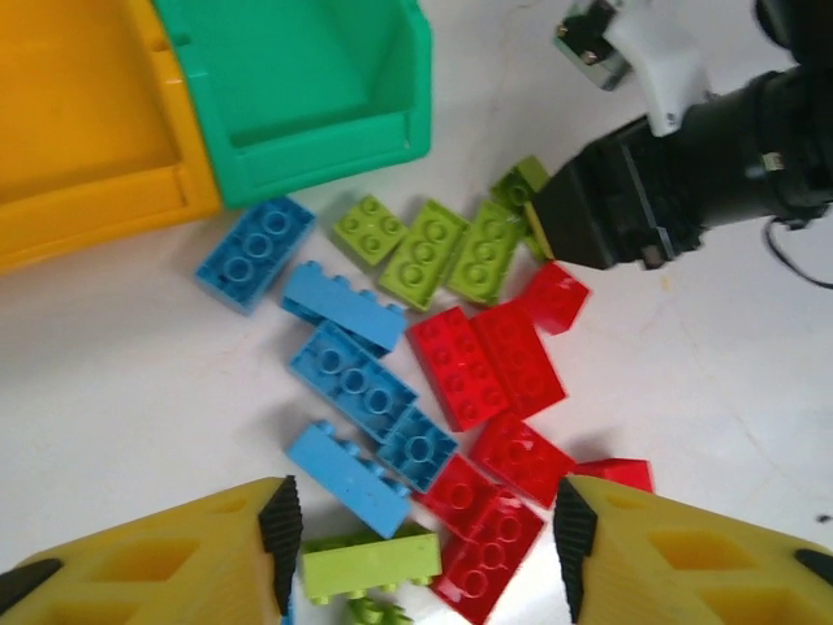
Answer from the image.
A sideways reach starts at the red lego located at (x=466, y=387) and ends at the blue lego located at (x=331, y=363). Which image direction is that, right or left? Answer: Left
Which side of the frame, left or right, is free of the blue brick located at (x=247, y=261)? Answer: Right
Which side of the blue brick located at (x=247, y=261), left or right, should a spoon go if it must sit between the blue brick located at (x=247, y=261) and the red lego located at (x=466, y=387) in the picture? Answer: Right
